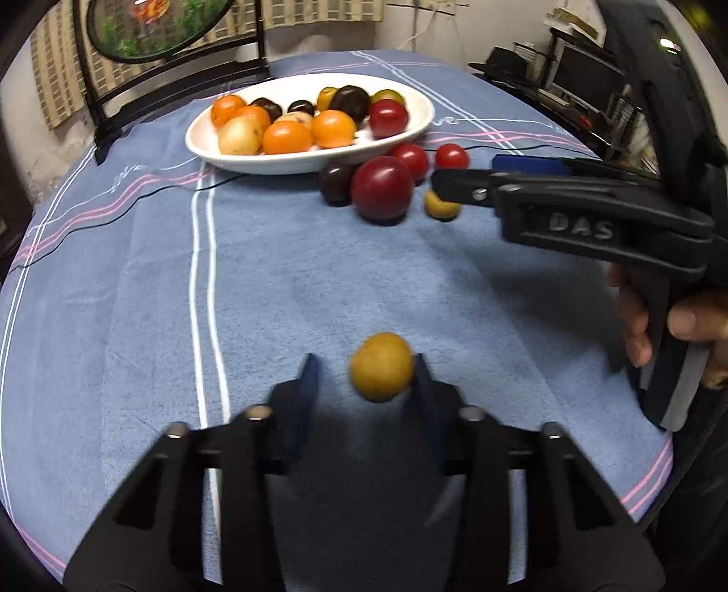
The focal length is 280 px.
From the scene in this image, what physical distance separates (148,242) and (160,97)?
0.405m

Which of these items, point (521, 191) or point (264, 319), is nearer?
point (521, 191)

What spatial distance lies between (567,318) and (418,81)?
421 mm

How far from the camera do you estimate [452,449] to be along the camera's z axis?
0.220 ft

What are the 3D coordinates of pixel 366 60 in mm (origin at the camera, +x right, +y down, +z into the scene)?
(5, -466, 431)

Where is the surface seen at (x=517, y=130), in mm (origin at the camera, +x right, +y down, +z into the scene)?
(197, -203, 277)

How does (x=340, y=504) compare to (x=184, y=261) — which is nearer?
(x=340, y=504)

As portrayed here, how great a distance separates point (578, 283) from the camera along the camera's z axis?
6.06 inches

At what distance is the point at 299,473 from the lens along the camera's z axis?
9.6 cm

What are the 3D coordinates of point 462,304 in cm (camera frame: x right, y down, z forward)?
(5.3, 0.8, 14.4)

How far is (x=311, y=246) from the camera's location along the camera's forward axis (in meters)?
0.167

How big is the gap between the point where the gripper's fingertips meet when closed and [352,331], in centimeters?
1.6

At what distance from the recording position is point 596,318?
138 millimetres

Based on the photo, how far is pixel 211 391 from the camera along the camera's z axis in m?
0.114

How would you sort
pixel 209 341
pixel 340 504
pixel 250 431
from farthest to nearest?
pixel 209 341, pixel 340 504, pixel 250 431

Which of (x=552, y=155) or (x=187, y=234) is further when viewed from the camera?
(x=552, y=155)

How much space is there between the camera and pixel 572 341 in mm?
130

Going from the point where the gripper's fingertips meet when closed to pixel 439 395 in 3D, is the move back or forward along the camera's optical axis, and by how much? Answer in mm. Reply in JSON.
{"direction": "back", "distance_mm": 40}

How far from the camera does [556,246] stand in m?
0.074

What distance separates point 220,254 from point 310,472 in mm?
136

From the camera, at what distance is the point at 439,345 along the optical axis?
130mm

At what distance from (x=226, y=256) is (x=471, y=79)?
548 millimetres

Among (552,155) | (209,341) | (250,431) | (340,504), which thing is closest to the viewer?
(250,431)

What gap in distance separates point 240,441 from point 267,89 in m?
0.391

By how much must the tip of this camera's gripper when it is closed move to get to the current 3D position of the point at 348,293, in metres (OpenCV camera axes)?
(-0.008, -0.033, 0.017)

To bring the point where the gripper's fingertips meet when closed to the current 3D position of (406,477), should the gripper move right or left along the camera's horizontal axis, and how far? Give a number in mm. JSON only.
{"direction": "right", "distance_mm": 18}

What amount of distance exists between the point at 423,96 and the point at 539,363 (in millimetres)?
283
